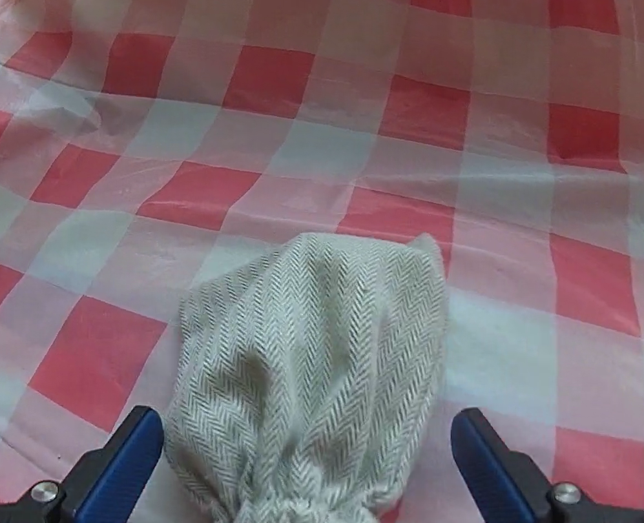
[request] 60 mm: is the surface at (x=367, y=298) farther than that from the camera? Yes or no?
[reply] Yes
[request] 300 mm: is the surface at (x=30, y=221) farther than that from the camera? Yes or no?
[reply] No
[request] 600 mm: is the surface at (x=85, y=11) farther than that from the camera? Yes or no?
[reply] No
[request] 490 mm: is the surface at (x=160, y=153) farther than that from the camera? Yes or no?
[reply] No
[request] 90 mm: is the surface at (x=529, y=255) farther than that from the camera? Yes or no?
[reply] Yes
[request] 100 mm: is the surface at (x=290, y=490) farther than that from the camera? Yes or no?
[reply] No
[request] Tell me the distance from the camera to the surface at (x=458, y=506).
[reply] 111 mm
